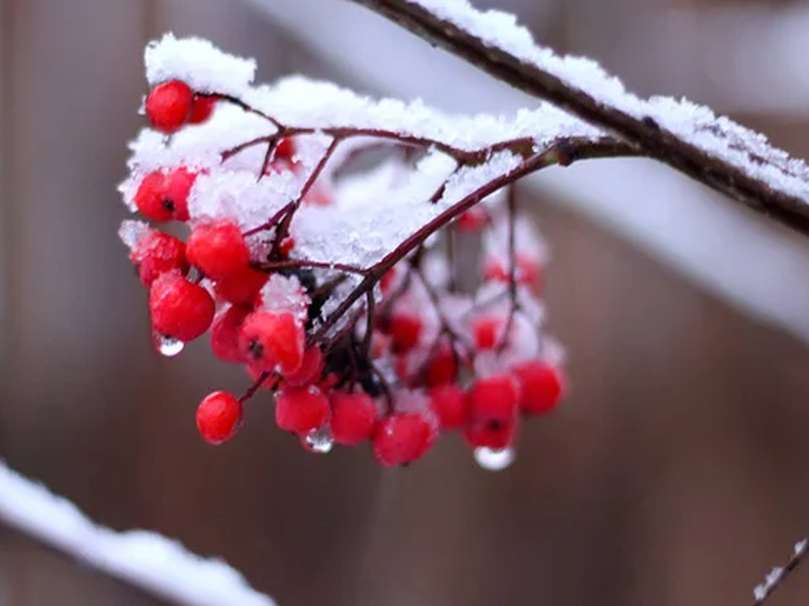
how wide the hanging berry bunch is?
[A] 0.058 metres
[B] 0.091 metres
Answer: [A]
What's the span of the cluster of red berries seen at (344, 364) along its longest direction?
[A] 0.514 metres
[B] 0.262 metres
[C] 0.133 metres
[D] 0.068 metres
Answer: [D]
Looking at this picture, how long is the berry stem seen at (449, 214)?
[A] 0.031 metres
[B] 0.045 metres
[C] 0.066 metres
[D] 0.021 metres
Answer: [B]
